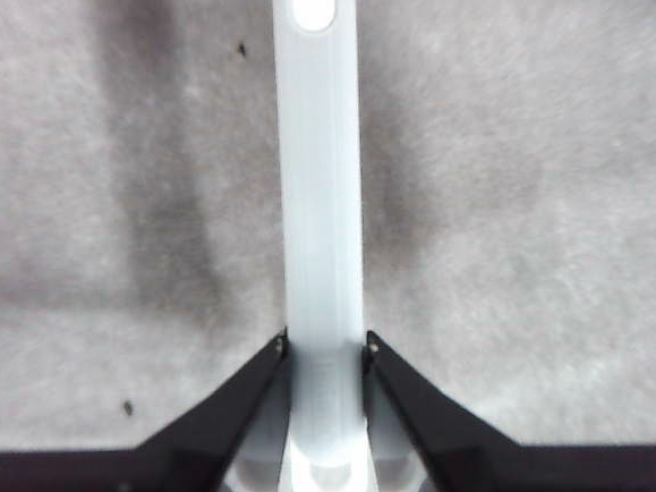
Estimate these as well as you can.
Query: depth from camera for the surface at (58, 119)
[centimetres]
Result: ~16.4 centimetres.
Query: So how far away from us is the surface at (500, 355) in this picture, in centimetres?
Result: ~17.7 centimetres.
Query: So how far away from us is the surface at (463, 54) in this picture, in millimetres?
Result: ~180 millimetres.
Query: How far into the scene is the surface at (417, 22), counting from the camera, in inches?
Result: ~7.1 inches.
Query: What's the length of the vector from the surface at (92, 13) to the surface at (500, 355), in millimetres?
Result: ~176 millimetres.
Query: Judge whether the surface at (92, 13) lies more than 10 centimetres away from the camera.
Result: Yes.
